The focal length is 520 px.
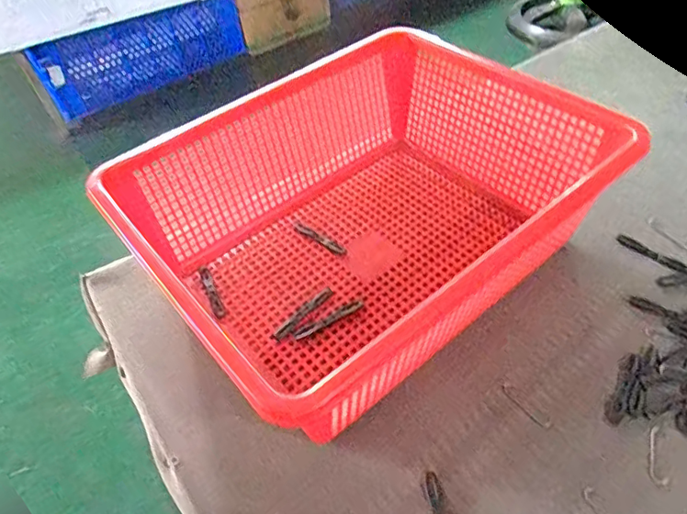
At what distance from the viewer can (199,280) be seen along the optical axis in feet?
1.712

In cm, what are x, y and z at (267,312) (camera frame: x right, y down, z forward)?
(-7.1, 5.2, 49.1)

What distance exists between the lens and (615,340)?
0.440 metres

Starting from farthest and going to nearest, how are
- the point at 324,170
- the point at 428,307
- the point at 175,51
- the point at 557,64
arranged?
the point at 175,51
the point at 557,64
the point at 324,170
the point at 428,307

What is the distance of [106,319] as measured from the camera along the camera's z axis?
0.499 meters

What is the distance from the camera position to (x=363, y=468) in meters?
0.384

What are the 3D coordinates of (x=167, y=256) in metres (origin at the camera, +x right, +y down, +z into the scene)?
(-0.174, 0.000, 0.518)

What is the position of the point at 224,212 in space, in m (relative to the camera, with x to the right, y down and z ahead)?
(-0.124, -0.046, 0.546)

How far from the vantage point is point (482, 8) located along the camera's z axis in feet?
8.510

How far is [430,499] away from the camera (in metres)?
0.368

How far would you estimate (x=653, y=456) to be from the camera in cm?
37.3

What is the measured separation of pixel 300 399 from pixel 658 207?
0.458 metres

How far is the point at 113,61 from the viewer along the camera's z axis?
2.435 meters

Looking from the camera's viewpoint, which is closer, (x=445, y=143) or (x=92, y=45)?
(x=445, y=143)

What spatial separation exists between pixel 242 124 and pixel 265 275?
0.156 metres

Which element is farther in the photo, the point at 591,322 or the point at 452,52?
the point at 452,52

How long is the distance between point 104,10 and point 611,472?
8.344ft

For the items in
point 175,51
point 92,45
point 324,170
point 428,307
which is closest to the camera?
point 428,307

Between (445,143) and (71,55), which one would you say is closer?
(445,143)

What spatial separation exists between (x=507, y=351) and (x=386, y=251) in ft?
0.505

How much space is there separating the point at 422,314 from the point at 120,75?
269.2 centimetres

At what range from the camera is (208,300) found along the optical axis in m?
0.501

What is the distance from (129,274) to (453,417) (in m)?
0.338
